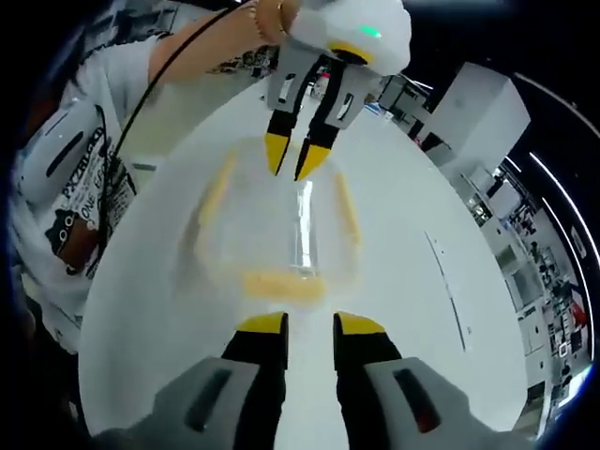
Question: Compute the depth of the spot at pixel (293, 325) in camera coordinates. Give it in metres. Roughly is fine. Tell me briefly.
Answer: Measured from the camera, the spot at pixel (293, 325) is 0.18 meters away.

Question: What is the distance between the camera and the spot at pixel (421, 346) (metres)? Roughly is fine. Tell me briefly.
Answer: In this image, the depth of the spot at pixel (421, 346) is roughly 0.21 meters.

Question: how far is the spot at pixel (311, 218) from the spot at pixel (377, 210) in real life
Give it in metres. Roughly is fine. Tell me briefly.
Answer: Straight-line distance, the spot at pixel (377, 210) to the spot at pixel (311, 218): 0.16 meters.

